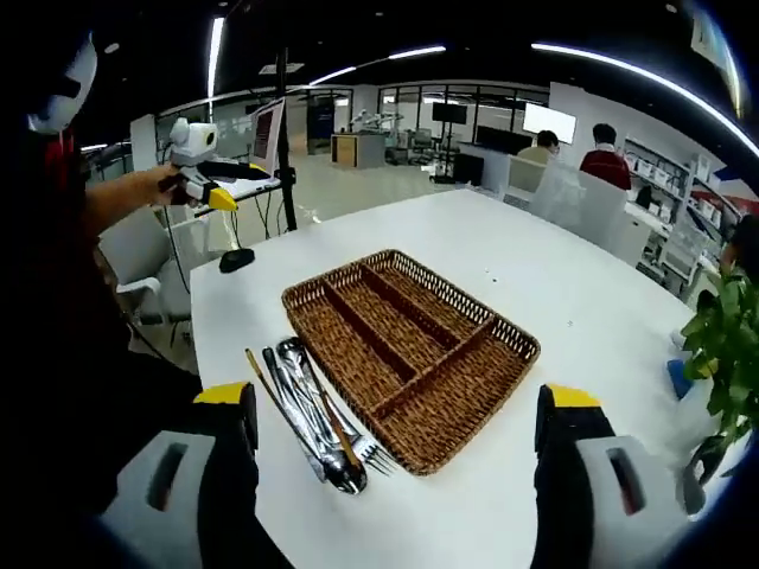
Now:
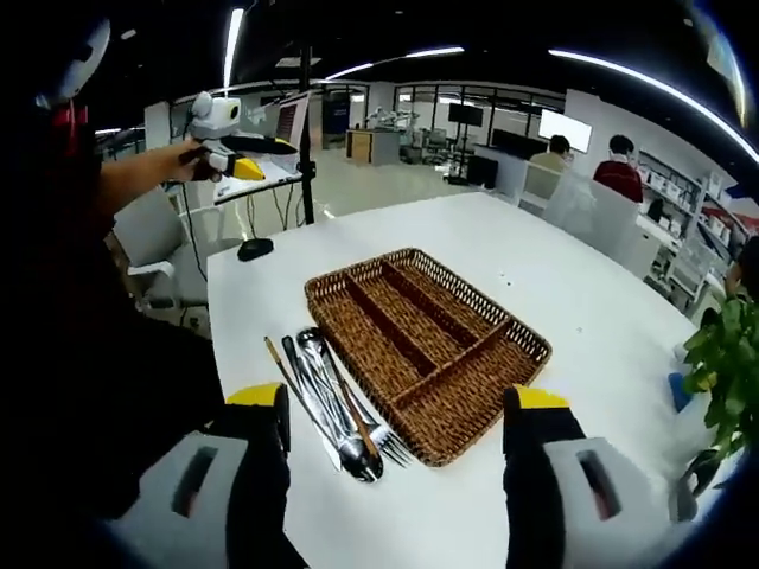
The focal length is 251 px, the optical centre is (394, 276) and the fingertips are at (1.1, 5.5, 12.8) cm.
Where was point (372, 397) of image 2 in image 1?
[352, 407]
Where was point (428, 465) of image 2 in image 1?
[414, 474]
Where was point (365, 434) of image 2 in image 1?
[346, 445]
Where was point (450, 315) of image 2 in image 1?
[430, 317]
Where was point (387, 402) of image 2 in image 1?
[365, 412]
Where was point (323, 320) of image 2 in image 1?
[300, 329]
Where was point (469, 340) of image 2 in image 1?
[451, 342]
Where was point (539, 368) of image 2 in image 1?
[527, 366]
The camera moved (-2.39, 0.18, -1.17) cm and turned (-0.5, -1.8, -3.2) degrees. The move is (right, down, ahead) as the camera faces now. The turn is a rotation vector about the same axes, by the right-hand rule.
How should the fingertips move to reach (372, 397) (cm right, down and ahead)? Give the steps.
Match in image 1: (352, 407)
Lens distortion: too large to triangulate
Depth ≈ 28.9 cm
Right of the camera ≈ -2.7 cm
Down from the camera ≈ 15.3 cm
Offset = (right, down, depth) - fingertips = (-2.7, 15.3, 28.9) - (1.1, 5.5, 12.8) = (-3.8, 9.8, 16.1) cm
Is that point where the fingertips would close? no
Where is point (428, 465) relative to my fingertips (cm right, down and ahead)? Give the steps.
Match in image 1: (414, 474)
Lens distortion: too large to triangulate
Depth ≈ 22.8 cm
Right of the camera ≈ 4.0 cm
Down from the camera ≈ 21.9 cm
Offset = (right, down, depth) - fingertips = (4.0, 21.9, 22.8) - (1.1, 5.5, 12.8) = (2.9, 16.4, 10.0) cm
Is that point where the fingertips would close? no
